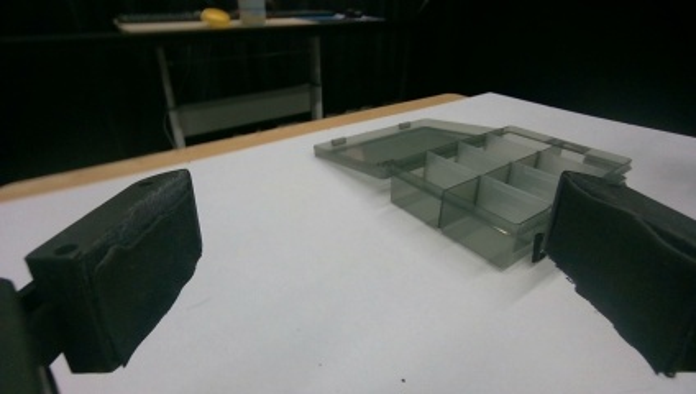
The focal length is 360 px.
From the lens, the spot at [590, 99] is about 36.0 in away.
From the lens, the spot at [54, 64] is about 52.5 in away.
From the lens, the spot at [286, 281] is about 10.0 in away.
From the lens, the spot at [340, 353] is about 8.0 in away.
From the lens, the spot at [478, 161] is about 14.3 in away.
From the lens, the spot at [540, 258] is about 10.7 in away.
